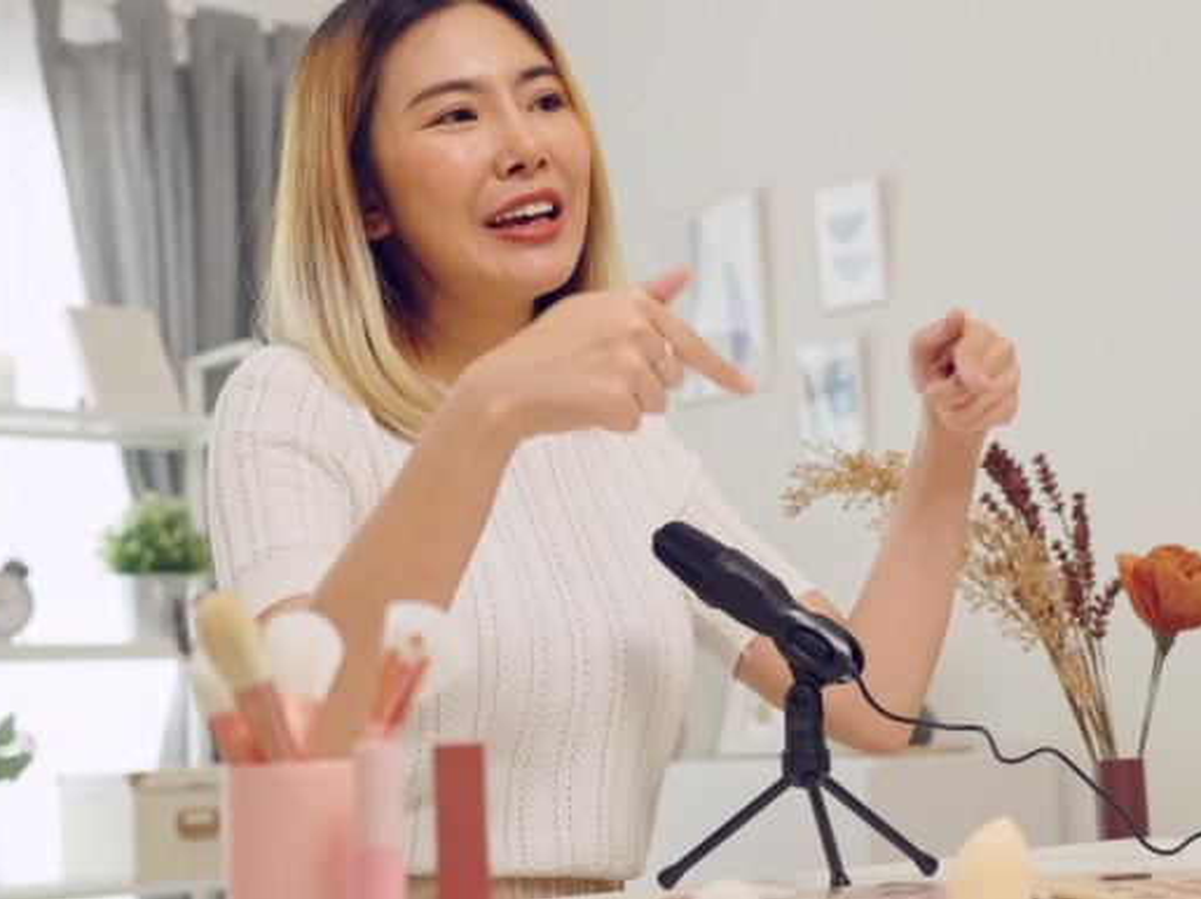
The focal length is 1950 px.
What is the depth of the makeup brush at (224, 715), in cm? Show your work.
Opposite edges: (192, 654), (248, 765)
Physical size across the view ≈ 5.1 cm
Apparent size = sqrt((248 - 192)^2 + (765 - 654)^2) = 124 px
Distance from the camera = focal length * physical size / apparent size = 1950 * 5.1 / 124 = 80.2 cm
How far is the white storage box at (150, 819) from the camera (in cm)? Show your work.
Opposite edges: (61, 825), (221, 826)
Physical size across the view ≈ 29.5 cm
Apparent size = sqrt((221 - 61)^2 + (826 - 825)^2) = 160 px
Distance from the camera = focal length * physical size / apparent size = 1950 * 29.5 / 160 = 359.5 cm
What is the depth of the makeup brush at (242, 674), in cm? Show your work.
Opposite edges: (205, 595), (297, 758)
Physical size across the view ≈ 7.6 cm
Apparent size = sqrt((297 - 205)^2 + (758 - 595)^2) = 187 px
Distance from the camera = focal length * physical size / apparent size = 1950 * 7.6 / 187 = 79.3 cm
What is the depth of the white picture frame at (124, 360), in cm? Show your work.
Opposite edges: (67, 310), (181, 412)
Physical size across the view ≈ 30.2 cm
Apparent size = sqrt((181 - 67)^2 + (412 - 310)^2) = 153 px
Distance from the camera = focal length * physical size / apparent size = 1950 * 30.2 / 153 = 384.9 cm
